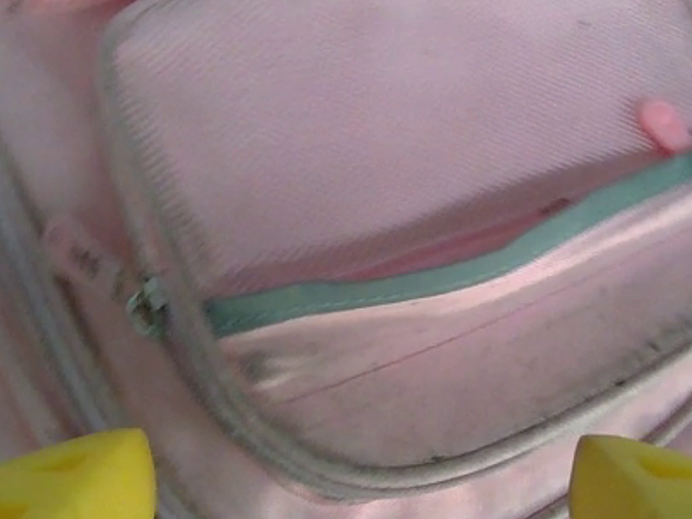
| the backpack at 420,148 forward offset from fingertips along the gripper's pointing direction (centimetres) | 10 |
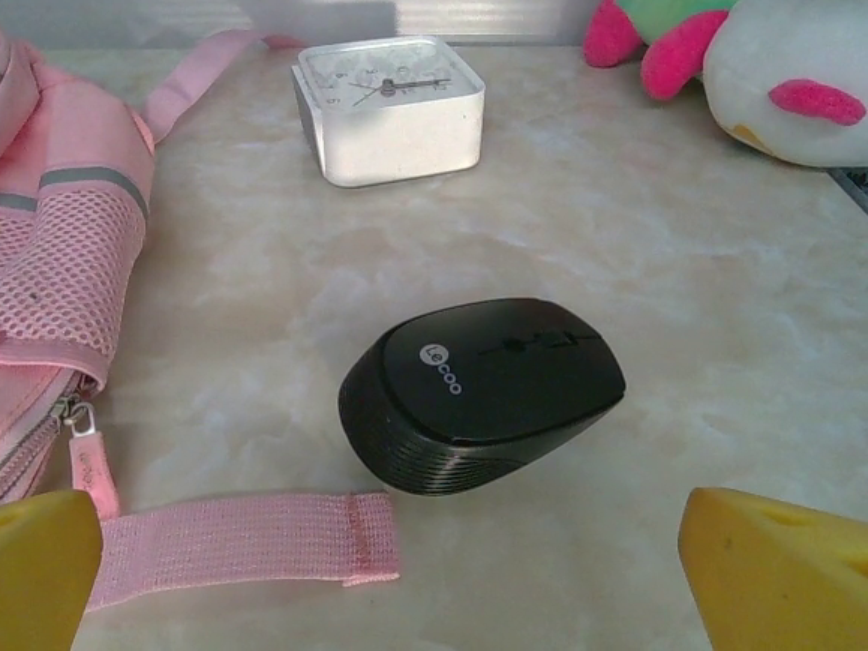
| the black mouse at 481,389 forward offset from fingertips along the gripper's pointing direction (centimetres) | 8 |
